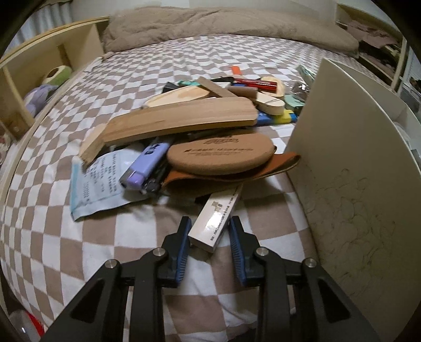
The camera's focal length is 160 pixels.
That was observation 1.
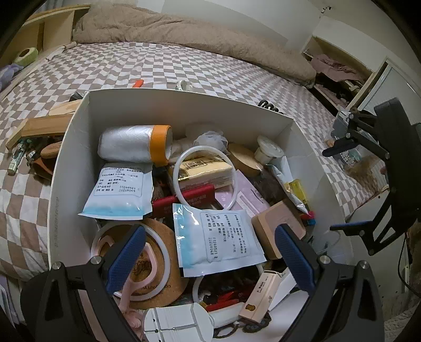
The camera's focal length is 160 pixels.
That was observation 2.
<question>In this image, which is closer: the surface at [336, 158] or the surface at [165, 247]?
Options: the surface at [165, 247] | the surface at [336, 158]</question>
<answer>the surface at [165, 247]</answer>
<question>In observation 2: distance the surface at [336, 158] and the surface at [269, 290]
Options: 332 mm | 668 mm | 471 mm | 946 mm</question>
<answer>668 mm</answer>
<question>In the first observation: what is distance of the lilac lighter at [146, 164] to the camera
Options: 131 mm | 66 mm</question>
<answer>131 mm</answer>
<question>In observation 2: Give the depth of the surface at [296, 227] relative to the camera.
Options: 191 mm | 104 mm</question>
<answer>191 mm</answer>
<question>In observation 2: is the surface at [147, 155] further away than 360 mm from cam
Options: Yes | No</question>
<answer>No</answer>
